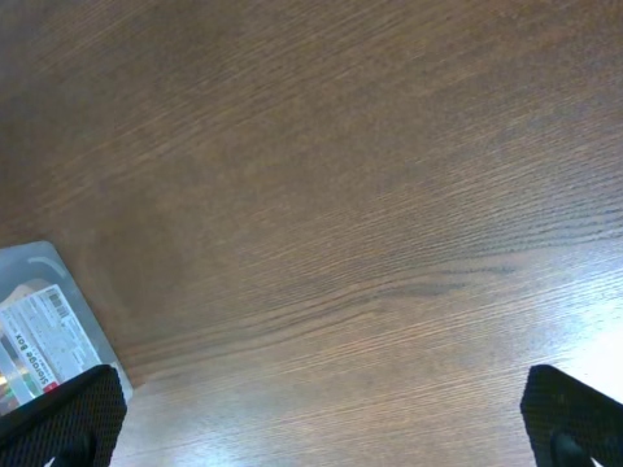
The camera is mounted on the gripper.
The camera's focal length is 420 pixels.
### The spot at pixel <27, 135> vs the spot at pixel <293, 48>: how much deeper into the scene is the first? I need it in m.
0.069

